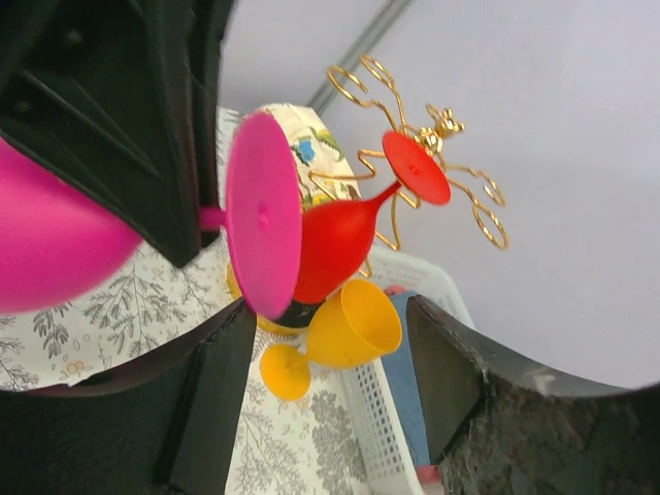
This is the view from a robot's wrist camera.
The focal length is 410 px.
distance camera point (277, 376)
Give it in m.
Around 0.501 meters.
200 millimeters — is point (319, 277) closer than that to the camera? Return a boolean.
false
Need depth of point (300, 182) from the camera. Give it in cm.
About 70.3 centimeters from the camera.
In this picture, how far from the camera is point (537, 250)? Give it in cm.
Roughly 64.0 centimeters from the viewpoint.
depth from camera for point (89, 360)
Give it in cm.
I'd estimate 38.0 centimeters.
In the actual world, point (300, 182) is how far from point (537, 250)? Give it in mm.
About 406 millimeters.
